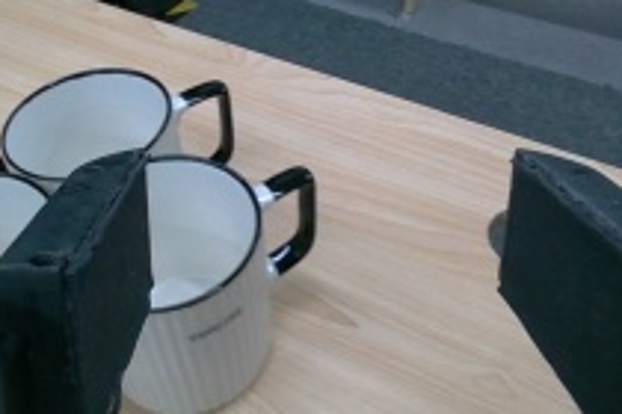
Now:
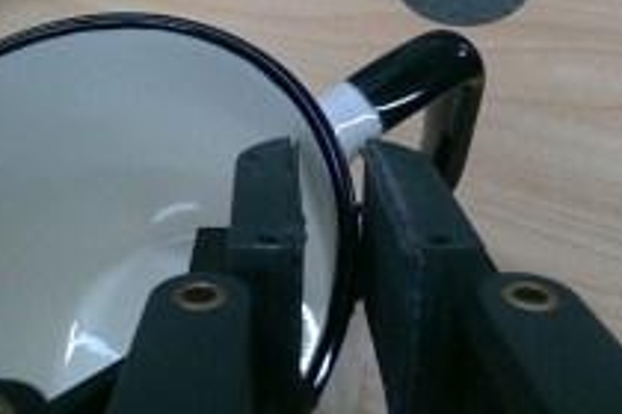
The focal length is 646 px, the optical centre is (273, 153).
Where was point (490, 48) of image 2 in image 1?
hidden
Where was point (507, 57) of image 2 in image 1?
hidden
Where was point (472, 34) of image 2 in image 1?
hidden
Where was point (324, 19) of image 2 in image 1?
[442, 252]
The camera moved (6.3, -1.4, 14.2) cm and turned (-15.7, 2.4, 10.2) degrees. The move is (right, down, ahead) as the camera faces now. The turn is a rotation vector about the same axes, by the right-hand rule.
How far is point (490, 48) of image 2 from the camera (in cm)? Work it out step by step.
Same point in image 1: hidden, so can't triangulate
Depth ≈ 21.6 cm
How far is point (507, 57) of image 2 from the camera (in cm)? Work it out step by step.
Same point in image 1: hidden, so can't triangulate
Depth ≈ 21.4 cm
